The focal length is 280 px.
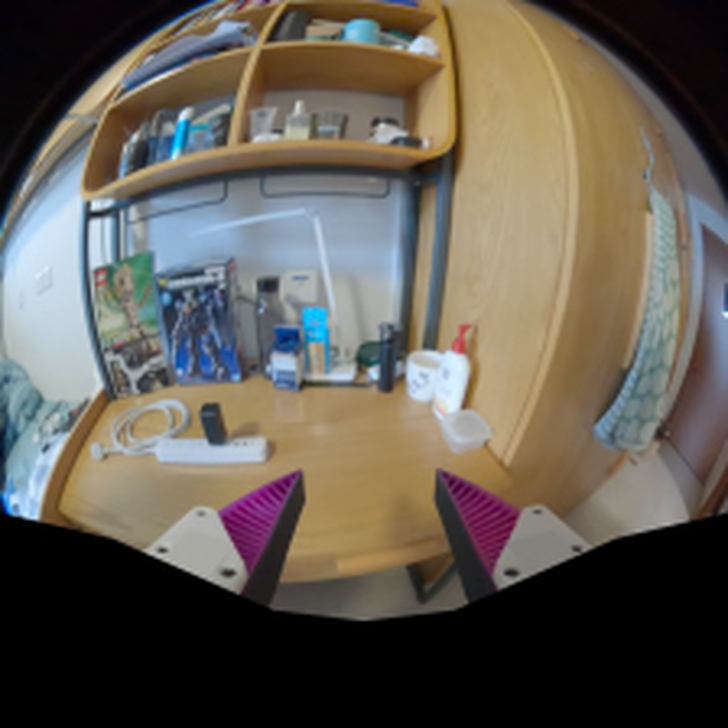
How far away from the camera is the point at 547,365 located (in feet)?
1.17

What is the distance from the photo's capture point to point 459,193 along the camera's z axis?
50.3 centimetres

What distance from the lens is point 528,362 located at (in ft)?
1.31

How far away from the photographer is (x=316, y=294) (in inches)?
29.39

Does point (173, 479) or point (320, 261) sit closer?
point (173, 479)

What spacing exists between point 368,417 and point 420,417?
111 mm

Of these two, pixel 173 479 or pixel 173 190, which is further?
pixel 173 190

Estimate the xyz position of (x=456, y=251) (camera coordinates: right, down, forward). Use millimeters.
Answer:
(199, -240, 560)

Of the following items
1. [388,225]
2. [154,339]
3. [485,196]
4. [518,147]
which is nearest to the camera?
[518,147]

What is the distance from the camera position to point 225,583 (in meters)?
0.06

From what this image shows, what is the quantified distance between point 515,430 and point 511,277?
0.848 ft

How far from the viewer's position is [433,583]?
738mm

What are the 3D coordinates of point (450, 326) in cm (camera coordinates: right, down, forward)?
(19.5, -8.3, 62.6)

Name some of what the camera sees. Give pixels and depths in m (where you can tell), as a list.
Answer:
- wooden cabinet (537, 196): 0.307 m
- white cable (141, 427)
- white box (456, 424): 0.507 m
- wooden desk (359, 456): 0.483 m
- dark plug (216, 420): 0.423 m
- white power strip (186, 450): 0.416 m

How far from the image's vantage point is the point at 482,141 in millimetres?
377

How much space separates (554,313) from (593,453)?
626mm

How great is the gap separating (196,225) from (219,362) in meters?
0.39

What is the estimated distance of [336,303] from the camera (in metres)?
0.82
